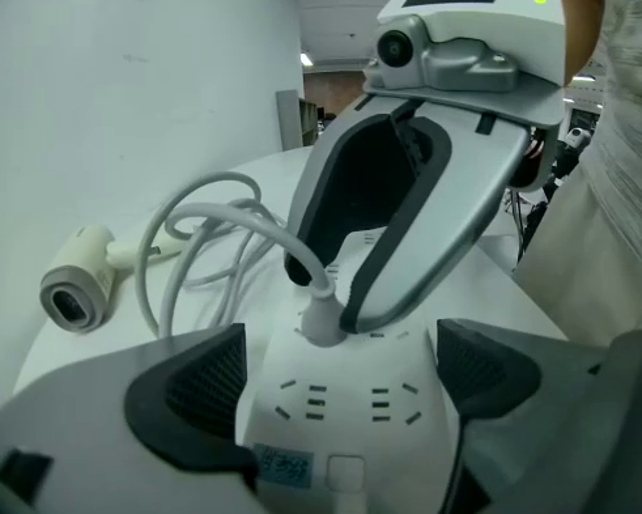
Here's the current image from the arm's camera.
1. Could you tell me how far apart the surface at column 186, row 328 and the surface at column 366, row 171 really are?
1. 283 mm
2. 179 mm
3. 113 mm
2
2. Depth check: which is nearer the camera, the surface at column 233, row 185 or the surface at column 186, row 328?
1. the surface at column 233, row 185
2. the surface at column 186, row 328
2
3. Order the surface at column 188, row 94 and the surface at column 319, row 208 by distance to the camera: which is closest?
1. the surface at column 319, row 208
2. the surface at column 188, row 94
1
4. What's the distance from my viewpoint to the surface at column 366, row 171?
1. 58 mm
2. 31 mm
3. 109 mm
3
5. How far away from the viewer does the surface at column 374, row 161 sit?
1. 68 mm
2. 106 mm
2
